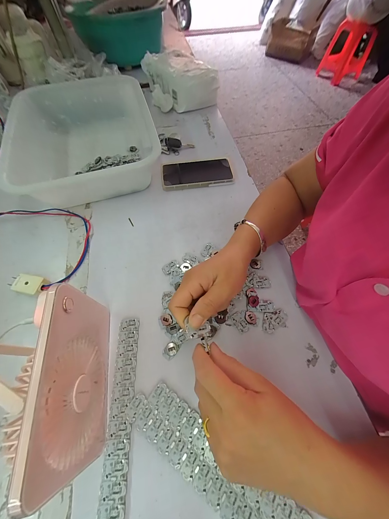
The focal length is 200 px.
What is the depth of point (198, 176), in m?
0.459
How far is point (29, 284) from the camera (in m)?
0.334
